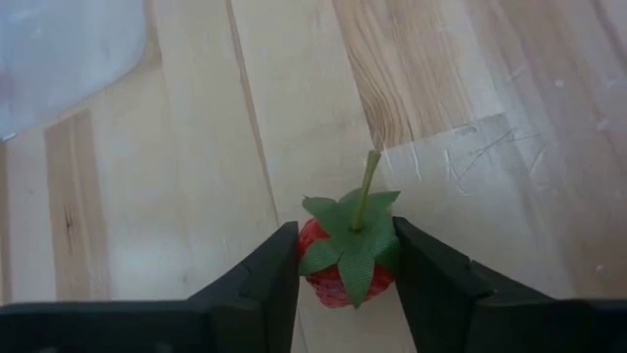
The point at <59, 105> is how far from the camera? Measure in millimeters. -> 174 millimeters or so.
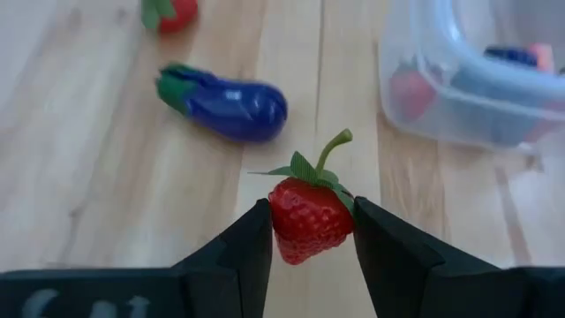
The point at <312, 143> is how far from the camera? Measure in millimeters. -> 183 millimeters or so.
